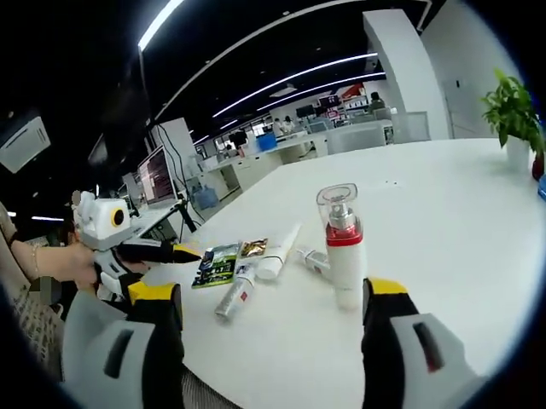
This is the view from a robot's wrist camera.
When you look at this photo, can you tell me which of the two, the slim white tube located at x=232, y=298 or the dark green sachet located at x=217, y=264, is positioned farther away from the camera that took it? dark green sachet
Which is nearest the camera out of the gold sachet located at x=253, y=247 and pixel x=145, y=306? pixel x=145, y=306
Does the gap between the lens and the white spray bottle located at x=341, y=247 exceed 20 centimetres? no
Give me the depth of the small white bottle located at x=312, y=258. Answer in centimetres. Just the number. 28.3
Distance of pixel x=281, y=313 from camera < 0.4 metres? yes
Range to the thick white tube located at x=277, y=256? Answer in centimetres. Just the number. 32.4
